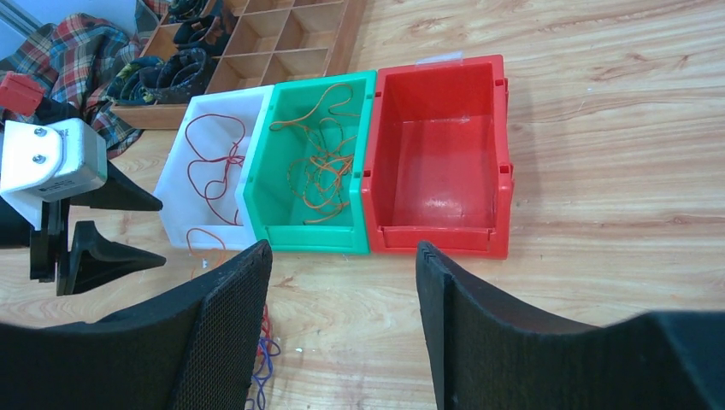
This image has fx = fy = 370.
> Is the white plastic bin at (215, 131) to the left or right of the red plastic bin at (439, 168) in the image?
left
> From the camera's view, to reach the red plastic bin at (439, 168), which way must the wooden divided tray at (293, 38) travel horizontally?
right
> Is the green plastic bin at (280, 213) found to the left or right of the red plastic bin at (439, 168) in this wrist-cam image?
left
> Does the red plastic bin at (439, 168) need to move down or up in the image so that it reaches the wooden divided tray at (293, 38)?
up
